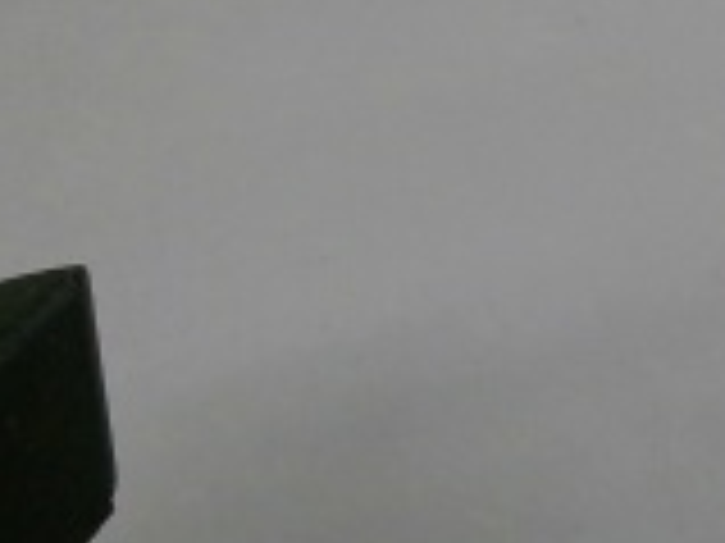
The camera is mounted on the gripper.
Operator: farther from camera: the point at column 170, row 504 or the point at column 120, row 116?
Robot: The point at column 120, row 116.
Operator: What's the z-distance of the point at column 494, row 257 from the camera (inches)?
Robot: 7.7 inches.
Operator: Could you estimate how far the point at column 212, row 399 is from the camera (inches)?
Robot: 7.1 inches.
Operator: How far would I have to move to get from the point at column 116, row 353 to the point at column 170, row 504 in a straight line (inches)?
Robot: 1.2 inches.
